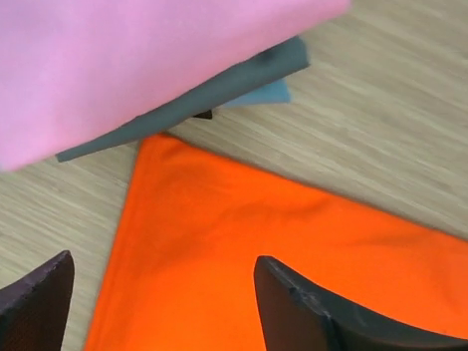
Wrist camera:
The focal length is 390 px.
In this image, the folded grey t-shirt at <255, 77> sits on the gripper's right.
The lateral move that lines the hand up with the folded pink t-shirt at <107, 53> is 3.1 centimetres left.
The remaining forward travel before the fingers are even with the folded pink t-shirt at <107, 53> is 11.0 centimetres.
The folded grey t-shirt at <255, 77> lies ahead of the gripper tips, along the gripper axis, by 13.4 centimetres.
